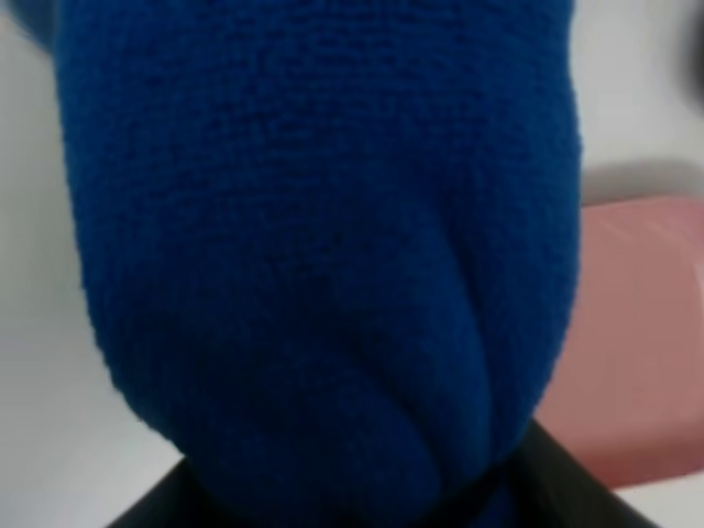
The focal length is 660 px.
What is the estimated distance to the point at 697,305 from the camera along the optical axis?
0.298 metres

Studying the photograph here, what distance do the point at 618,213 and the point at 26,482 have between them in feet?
0.932

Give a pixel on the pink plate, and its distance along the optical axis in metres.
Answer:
(633, 352), 0.303 metres

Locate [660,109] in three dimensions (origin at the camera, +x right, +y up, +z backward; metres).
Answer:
(0.132, 0.067, -0.283)

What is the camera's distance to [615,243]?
0.949 feet

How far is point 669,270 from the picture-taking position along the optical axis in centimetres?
29.3

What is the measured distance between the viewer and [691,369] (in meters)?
0.306

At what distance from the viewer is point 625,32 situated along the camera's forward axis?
27.7 centimetres

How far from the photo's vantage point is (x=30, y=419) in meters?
0.293

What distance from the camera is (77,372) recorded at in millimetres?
289

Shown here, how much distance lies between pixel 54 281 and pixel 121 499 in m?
0.104

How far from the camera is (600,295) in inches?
11.62

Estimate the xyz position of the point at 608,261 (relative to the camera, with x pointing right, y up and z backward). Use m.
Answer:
(0.113, 0.003, -0.291)

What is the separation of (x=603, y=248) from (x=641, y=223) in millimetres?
18

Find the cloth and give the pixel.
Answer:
(320, 243)

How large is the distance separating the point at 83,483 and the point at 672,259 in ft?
0.916
